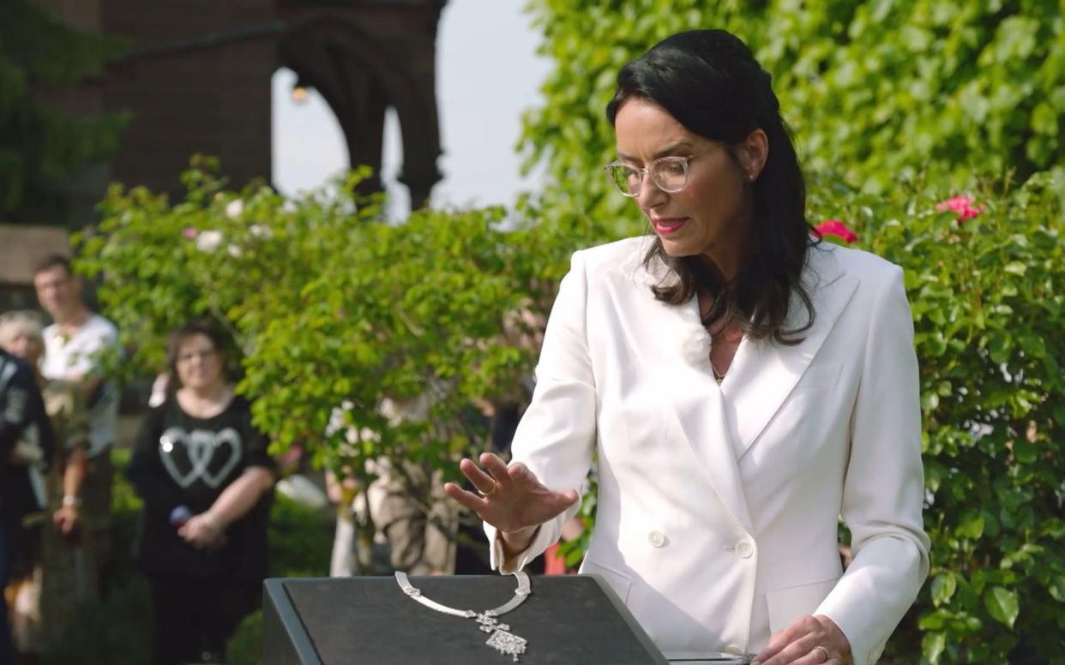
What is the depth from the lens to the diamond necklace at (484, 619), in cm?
243.9
